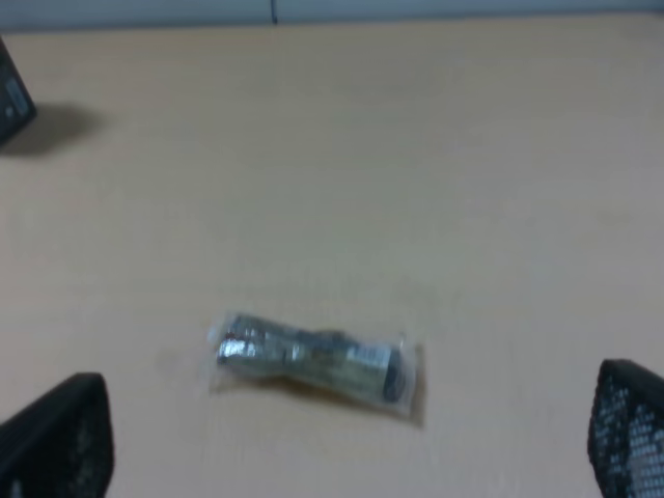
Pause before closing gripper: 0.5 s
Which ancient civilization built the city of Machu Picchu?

The Inca

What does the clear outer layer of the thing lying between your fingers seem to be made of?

Plastic

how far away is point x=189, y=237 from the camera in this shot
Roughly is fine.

0.48m

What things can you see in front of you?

A shiny wrapped packet, a dark object at the edge, a pale surface and your gripper fingers

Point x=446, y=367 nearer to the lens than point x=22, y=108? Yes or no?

Yes

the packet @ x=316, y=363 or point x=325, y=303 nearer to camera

The packet @ x=316, y=363

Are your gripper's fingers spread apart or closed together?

They are spread apart.

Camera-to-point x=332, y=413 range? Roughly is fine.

0.39m

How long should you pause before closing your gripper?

0.5 s

